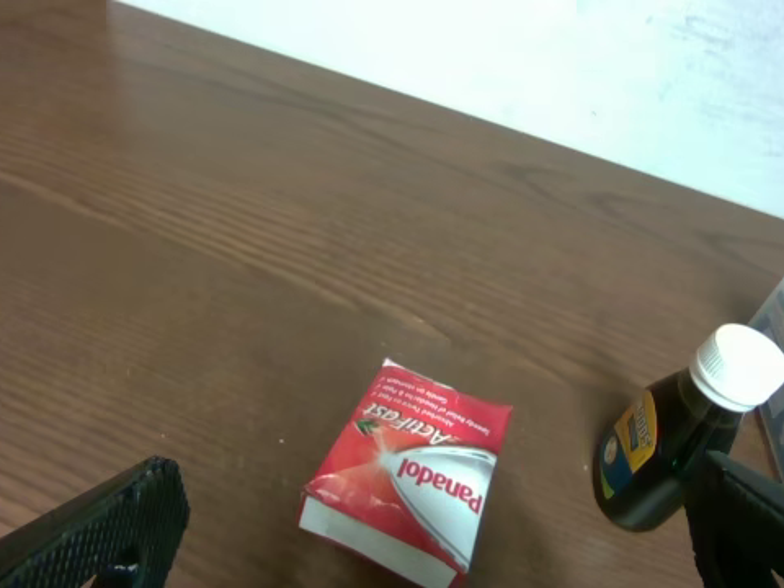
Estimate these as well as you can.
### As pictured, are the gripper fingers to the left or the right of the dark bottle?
Left

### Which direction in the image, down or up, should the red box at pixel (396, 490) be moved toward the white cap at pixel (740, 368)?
Up

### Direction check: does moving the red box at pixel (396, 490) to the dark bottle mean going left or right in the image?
Right

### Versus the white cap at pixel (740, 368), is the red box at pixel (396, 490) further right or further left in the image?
Left

